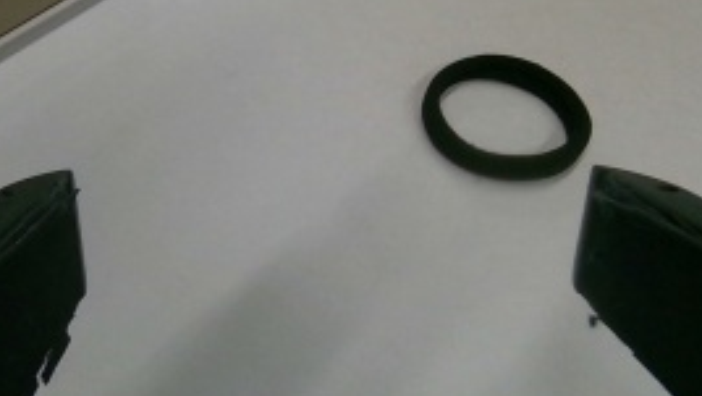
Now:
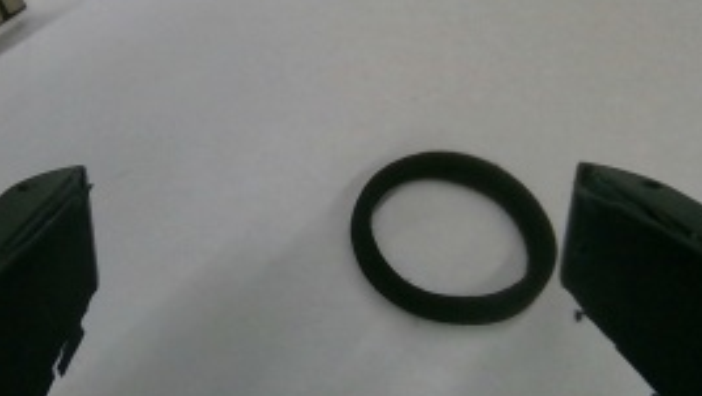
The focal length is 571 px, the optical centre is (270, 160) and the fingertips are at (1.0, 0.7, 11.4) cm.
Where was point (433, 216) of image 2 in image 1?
[489, 103]
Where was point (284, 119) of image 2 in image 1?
[362, 34]
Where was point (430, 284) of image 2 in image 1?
[490, 146]
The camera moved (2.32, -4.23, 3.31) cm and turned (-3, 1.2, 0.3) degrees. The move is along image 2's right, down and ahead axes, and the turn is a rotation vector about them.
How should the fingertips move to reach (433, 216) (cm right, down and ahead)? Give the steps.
Same point in image 1: (489, 103)
Lens distortion: small
Without the rotation = (489, 103) rotated by (3, -1.2, -0.3) degrees = (476, 72)
Shift in y = 72 - 216 = -144 px
Pixels from centre = 72 - 160 = -88 px
Depth = (focal length × move down - pixels from centre × move ahead) / shift = (571 × (-4.23) - (-88) × 3.31) / (-144) = (-2415.33 - (-291.28)) / (-144) = -2124.05 / (-144) = 14.8 cm
Right of the camera = (x - centre x) × depth / focal length = (433 - 270) × 14.8 / 571 = 4.2 cm
Down from the camera = (y - centre y) × depth / focal length = (216 - 160) × 14.8 / 571 = 1.5 cm
Offset = (right, down, depth) - fingertips = (4.2, 1.5, 14.8) - (1.0, 0.7, 11.4) = (3.2, 0.8, 3.4) cm
Would the fingertips close on that exact spot? no
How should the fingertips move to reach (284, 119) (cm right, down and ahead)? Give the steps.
Same point in image 1: (362, 34)
Lens distortion: small
Without the rotation = (362, 34) rotated by (3, -1.2, -0.3) degrees = (350, 2)
Shift in y = 2 - 119 = -117 px
Pixels from centre = 2 - 160 = -158 px
Depth = (focal length × move down - pixels from centre × move ahead) / shift = (571 × (-4.23) - (-158) × 3.31) / (-117) = (-2415.33 - (-522.98)) / (-117) = -1892.35 / (-117) = 16.2 cm
Right of the camera = (x - centre x) × depth / focal length = (284 - 270) × 16.2 / 571 = 0.4 cm
Down from the camera = (y - centre y) × depth / focal length = (119 - 160) × 16.2 / 571 = -1.2 cm
Offset = (right, down, depth) - fingertips = (0.4, -1.2, 16.2) - (1.0, 0.7, 11.4) = (-0.6, -1.9, 4.8) cm
Would the fingertips close on that exact spot? no
